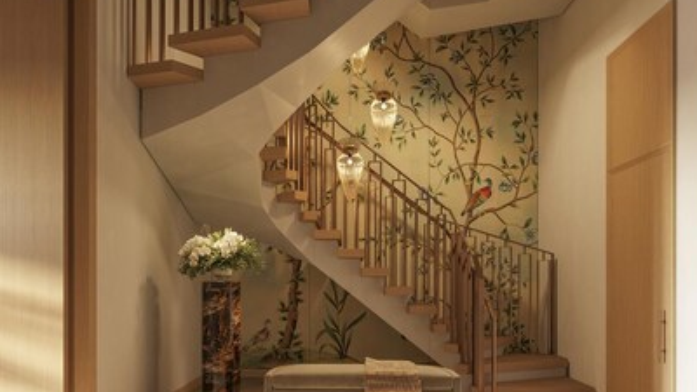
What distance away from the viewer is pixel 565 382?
25.4ft

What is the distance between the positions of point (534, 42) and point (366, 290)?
139 inches

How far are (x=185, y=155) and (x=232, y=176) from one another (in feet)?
1.73

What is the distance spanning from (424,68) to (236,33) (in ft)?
13.6

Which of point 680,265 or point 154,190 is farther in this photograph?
point 154,190

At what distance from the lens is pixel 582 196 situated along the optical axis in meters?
7.88

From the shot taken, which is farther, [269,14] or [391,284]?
[391,284]

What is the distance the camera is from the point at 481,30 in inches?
383

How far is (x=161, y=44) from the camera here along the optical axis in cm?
611

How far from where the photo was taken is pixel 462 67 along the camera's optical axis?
971cm

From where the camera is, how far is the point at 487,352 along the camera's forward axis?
8.32 m

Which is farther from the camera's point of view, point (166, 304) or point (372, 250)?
point (372, 250)

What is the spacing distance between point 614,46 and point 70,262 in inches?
176

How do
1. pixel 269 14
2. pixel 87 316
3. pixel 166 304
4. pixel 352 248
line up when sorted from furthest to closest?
pixel 352 248
pixel 166 304
pixel 269 14
pixel 87 316

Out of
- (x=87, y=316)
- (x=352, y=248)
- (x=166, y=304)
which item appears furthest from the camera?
(x=352, y=248)

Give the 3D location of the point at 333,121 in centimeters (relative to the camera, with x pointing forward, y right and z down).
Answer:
(948, -16, -80)

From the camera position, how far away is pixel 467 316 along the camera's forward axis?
766 centimetres

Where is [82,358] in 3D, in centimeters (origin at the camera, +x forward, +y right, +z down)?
(514, -156, 95)

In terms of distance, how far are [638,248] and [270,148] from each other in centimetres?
297

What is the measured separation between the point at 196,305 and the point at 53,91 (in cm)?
402

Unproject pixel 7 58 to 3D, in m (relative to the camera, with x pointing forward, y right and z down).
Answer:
(5.24, -2.04, -0.82)

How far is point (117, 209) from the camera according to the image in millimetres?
5860

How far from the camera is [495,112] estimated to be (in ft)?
31.7
